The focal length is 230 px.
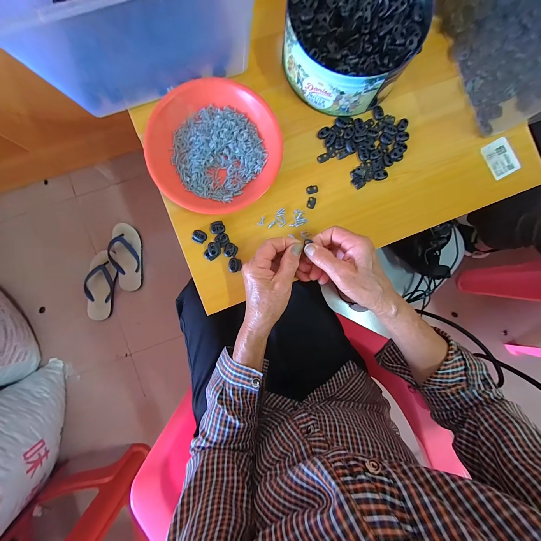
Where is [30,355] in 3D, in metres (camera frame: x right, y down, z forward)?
(-0.755, 0.267, 0.739)

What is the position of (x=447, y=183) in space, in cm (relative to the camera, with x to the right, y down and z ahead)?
(29.1, -14.3, 38.6)

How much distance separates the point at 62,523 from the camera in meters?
0.82

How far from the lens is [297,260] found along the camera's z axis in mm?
310

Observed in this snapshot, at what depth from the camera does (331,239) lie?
307 millimetres

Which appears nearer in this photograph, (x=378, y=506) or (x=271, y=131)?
(x=378, y=506)

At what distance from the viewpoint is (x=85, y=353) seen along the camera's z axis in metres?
0.80

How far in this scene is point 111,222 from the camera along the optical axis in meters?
0.88

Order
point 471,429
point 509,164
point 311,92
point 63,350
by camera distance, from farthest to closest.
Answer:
point 63,350
point 509,164
point 311,92
point 471,429

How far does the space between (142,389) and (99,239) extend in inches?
21.59

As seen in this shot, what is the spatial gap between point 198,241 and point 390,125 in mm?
355

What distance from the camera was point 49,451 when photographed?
2.232 ft

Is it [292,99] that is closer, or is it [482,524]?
[482,524]

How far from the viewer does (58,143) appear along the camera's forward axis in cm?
66.2

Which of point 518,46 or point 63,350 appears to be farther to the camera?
point 63,350

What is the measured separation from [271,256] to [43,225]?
925mm

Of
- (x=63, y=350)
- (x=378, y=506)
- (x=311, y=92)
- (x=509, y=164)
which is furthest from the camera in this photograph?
(x=63, y=350)

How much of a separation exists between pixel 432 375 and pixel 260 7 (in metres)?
0.59

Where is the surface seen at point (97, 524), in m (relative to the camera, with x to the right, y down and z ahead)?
(-0.423, 0.621, 0.574)

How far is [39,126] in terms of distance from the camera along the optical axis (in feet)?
1.95

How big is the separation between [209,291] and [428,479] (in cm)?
32.0

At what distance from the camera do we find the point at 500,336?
88.5 centimetres

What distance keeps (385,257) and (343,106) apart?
35.2cm
